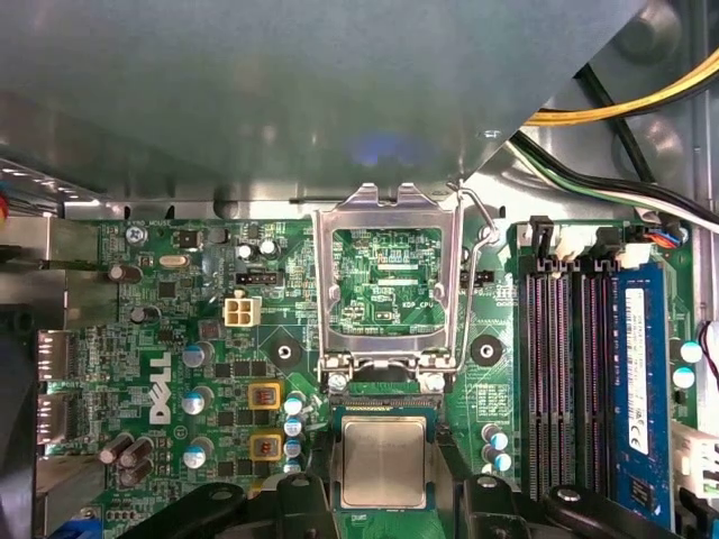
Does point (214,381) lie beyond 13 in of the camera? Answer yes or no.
no
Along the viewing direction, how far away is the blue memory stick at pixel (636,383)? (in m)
0.147 m
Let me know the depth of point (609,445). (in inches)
6.3 in
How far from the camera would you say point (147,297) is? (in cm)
16.7 cm
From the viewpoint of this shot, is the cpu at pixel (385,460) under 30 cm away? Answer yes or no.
yes
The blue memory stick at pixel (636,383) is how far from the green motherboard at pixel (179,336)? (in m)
0.162 m
